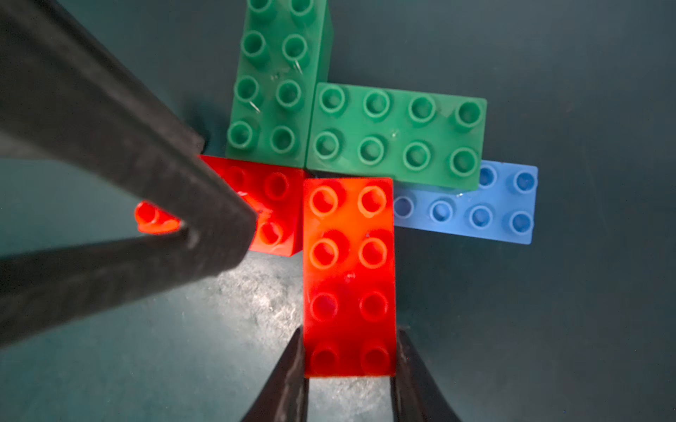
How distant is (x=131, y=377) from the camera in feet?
0.440

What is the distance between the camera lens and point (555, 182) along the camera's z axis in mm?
122

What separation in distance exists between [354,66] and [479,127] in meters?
0.078

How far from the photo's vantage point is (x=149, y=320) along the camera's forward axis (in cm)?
13.5

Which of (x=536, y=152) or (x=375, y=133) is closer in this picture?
(x=375, y=133)

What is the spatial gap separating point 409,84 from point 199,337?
17.6 cm

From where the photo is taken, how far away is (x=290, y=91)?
0.093m

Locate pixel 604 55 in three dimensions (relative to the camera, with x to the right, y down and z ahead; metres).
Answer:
(0.139, -0.075, 0.124)

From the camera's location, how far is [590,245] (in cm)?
11.9

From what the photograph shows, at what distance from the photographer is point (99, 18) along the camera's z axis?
147 mm

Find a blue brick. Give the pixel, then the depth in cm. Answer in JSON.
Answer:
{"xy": [475, 219], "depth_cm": 10.2}

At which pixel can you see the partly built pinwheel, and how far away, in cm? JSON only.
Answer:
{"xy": [351, 171], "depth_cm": 9.1}

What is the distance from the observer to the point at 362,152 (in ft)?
0.297

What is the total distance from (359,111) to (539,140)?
0.336 ft

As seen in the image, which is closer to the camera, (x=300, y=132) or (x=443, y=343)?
(x=300, y=132)

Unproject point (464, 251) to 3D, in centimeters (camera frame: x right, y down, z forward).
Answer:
(6.5, 2.1, 12.4)

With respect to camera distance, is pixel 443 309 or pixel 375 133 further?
pixel 443 309

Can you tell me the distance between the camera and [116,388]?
135mm

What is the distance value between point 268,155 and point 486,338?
0.134 metres
